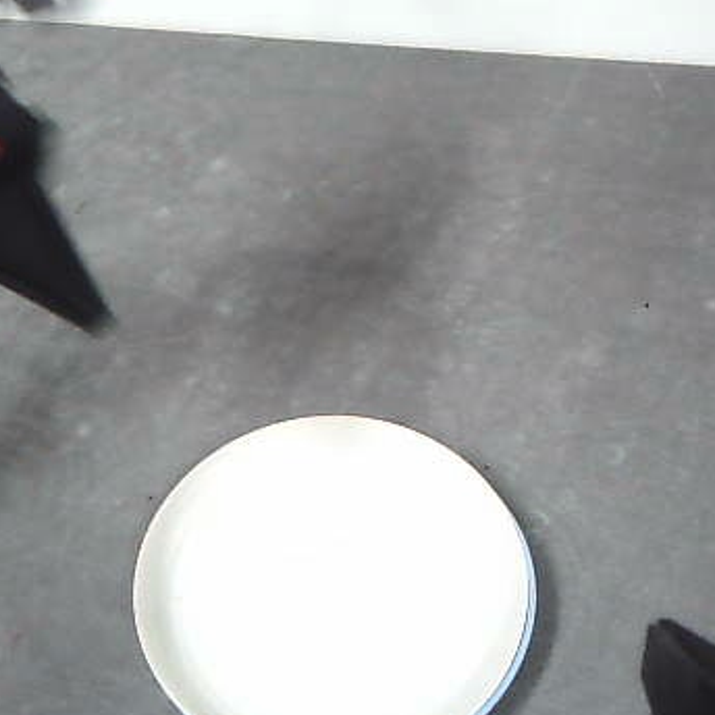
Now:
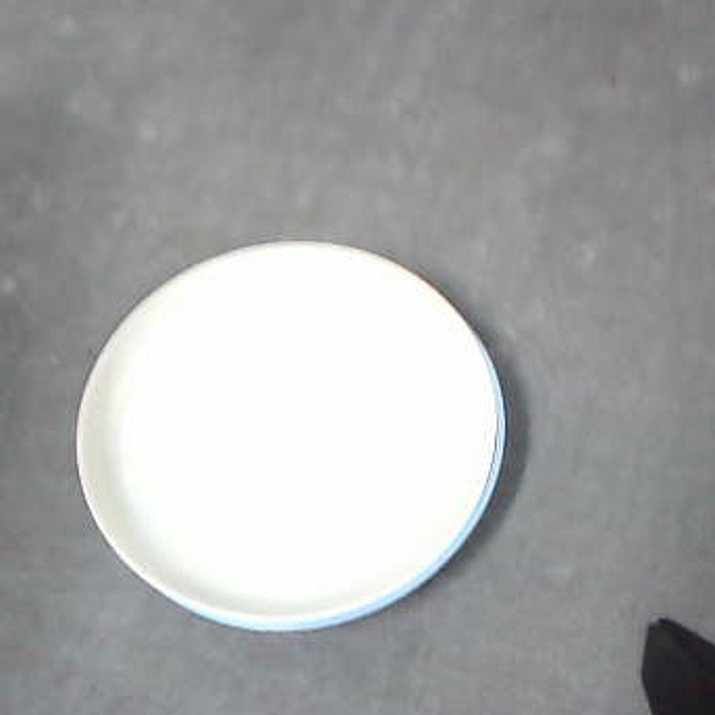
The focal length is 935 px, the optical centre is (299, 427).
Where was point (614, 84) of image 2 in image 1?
[647, 307]
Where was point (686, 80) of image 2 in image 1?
[713, 310]
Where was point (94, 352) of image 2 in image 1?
[156, 499]
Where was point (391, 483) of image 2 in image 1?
[424, 648]
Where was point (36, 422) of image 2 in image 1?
[93, 558]
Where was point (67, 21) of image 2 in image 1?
[162, 209]
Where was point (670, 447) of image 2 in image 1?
hidden
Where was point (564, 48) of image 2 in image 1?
[603, 273]
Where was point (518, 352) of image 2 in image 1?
[550, 536]
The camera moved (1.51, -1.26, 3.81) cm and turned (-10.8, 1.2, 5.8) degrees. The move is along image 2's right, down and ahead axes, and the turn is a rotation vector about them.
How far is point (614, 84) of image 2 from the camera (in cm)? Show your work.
Match in image 1: (647, 307)
Lens distortion: small
Without the rotation = (647, 307) rotated by (10.8, -1.2, -5.8) degrees = (617, 87)
Parallax in x = 617 - 614 = 3 px, too small to triangulate
Estimated depth ~ 54.3 cm
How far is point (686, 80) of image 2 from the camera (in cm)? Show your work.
Match in image 1: (713, 310)
Lens distortion: small
Without the rotation = (713, 310) rotated by (10.8, -1.2, -5.8) degrees = (685, 84)
Parallax in y = 84 - 80 = 4 px, too small to triangulate
Estimated depth ~ 53.3 cm
